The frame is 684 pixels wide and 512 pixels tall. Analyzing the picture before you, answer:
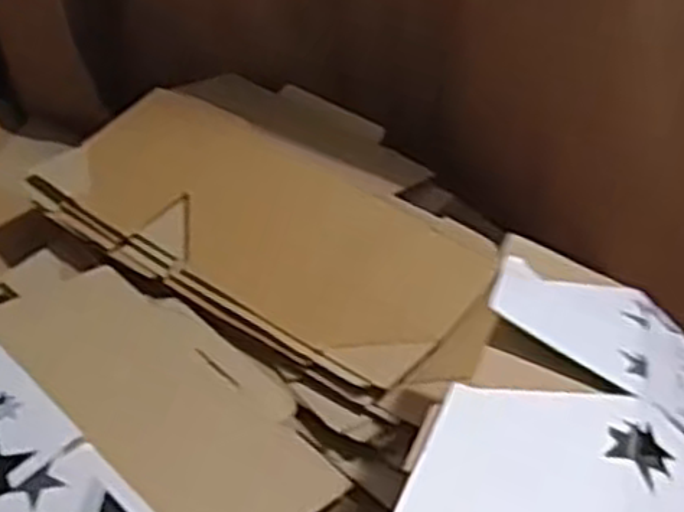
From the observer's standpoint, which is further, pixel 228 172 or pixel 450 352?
pixel 228 172

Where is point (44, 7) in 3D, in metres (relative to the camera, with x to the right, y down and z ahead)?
(-0.291, -0.243, 0.890)

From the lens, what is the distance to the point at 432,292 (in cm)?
78.9

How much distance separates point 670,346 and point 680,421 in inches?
2.97

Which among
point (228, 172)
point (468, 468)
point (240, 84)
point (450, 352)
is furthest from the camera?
point (240, 84)

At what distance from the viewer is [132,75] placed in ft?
3.328

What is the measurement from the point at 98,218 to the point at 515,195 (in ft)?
1.299

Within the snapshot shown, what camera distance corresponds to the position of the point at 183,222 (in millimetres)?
832

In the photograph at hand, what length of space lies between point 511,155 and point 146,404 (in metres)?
0.425

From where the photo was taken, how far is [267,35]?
0.992 meters

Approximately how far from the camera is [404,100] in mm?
957

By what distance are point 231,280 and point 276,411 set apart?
13.4 cm

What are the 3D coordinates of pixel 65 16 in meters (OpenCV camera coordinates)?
(-0.273, -0.237, 0.903)

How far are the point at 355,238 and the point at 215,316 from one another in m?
0.142

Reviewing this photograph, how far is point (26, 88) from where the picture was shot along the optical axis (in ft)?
3.162

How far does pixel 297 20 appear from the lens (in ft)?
3.189

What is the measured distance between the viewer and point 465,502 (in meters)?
0.397

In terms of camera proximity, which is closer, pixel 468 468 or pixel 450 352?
pixel 468 468

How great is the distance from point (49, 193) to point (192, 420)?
0.909 ft

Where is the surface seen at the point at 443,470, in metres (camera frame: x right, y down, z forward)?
(0.040, 0.087, 0.407)

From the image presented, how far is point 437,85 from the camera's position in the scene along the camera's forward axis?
929 mm

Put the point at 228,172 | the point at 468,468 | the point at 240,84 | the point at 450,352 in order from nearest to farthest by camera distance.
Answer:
1. the point at 468,468
2. the point at 450,352
3. the point at 228,172
4. the point at 240,84

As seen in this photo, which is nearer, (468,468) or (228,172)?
(468,468)
